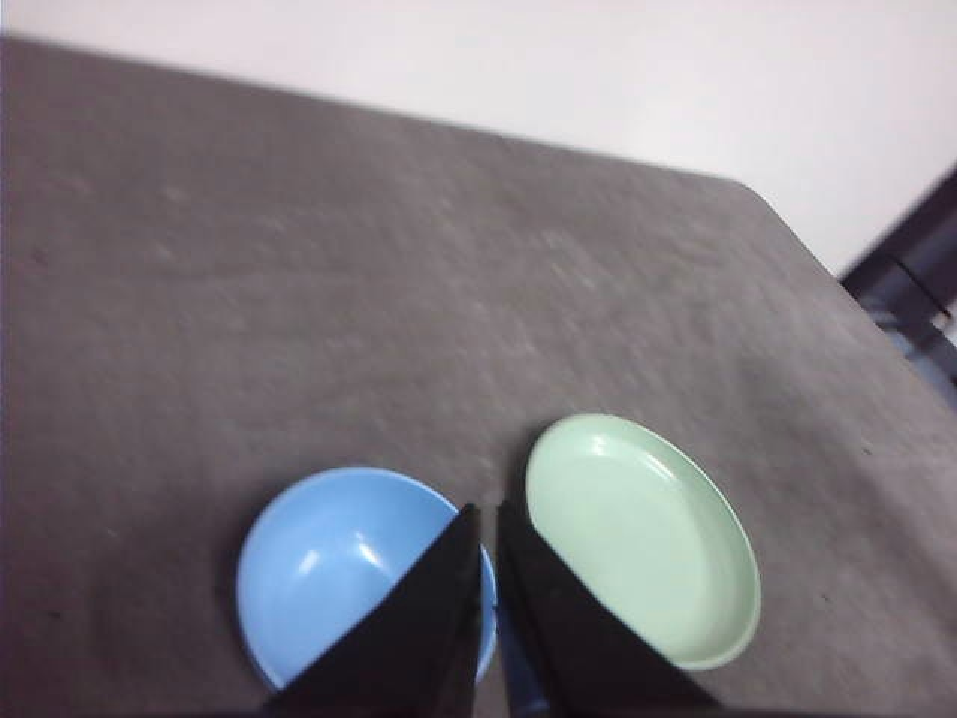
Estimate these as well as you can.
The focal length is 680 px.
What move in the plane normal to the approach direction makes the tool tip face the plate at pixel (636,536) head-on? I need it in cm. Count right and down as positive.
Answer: (10.9, 23.4)
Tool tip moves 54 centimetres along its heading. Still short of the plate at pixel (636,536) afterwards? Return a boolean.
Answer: False
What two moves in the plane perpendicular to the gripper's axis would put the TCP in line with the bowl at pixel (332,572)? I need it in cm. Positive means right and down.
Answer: (-9.1, 17.9)
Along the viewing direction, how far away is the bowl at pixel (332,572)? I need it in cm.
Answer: 38.8
